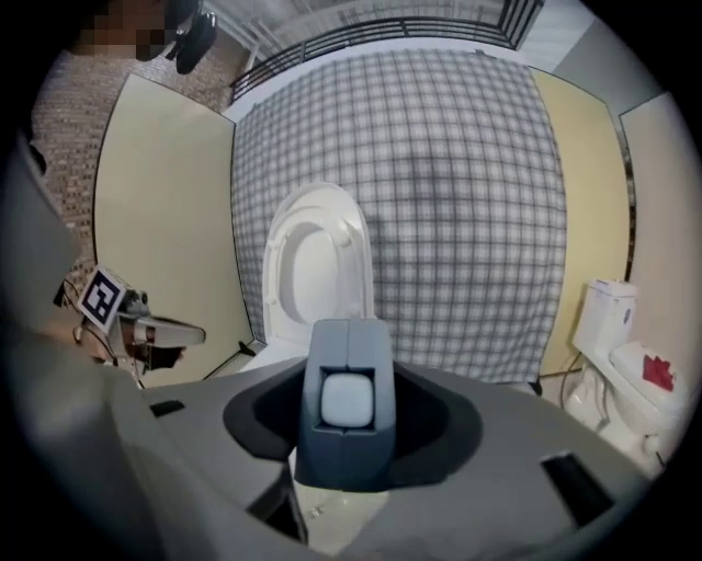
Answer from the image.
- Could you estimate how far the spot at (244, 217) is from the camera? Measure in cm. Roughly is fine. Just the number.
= 94
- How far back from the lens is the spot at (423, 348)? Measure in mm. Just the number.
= 701
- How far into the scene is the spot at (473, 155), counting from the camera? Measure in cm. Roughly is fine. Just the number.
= 46
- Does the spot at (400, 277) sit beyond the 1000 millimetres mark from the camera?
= No
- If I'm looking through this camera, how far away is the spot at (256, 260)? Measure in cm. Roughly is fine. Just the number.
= 97
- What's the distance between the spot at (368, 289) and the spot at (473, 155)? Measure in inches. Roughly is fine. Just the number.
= 26
